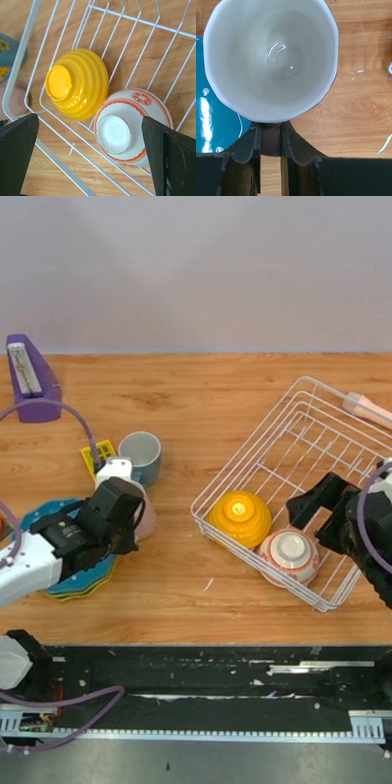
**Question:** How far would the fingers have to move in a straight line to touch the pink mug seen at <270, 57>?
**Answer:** Roughly 5.4 cm

